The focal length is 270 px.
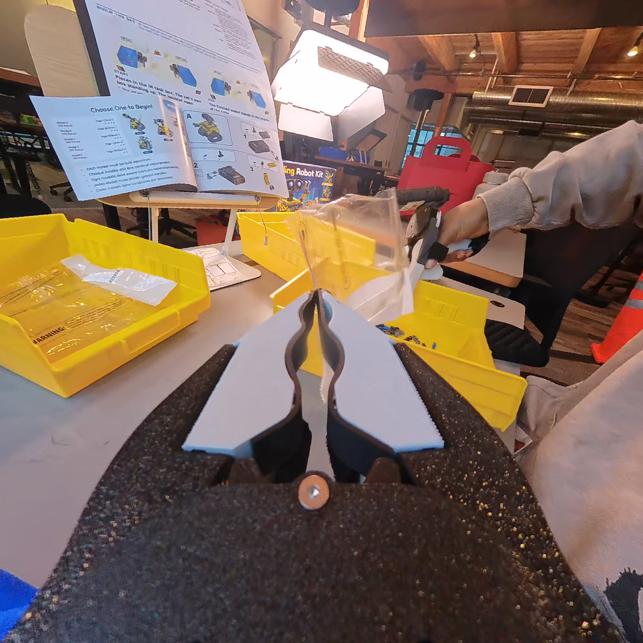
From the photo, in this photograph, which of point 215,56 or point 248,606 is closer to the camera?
point 248,606

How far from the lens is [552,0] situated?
8.835 ft

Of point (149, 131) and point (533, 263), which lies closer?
point (149, 131)

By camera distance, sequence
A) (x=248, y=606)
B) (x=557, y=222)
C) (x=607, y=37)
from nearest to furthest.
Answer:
(x=248, y=606)
(x=557, y=222)
(x=607, y=37)

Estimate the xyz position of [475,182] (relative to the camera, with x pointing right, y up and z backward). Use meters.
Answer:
(0.586, 0.533, -1.030)

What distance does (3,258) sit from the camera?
39.2cm

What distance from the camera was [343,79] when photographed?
64.6cm

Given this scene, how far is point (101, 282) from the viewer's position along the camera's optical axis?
0.410 meters

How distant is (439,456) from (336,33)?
0.791 metres

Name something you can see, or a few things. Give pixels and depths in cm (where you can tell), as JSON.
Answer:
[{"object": "clear plastic bag", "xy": [351, 243]}, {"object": "yellow bin", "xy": [452, 368], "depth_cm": 26.8}]

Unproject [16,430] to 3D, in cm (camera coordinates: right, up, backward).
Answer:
(-27.4, -9.7, -24.2)

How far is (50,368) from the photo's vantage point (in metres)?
0.241

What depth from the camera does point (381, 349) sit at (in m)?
0.095

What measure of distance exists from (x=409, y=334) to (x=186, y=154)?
1.524 ft

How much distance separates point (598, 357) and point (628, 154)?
2.384 metres

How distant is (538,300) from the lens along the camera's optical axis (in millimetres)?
1068

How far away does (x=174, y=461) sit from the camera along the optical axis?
61mm

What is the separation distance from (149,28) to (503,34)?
6.472 m
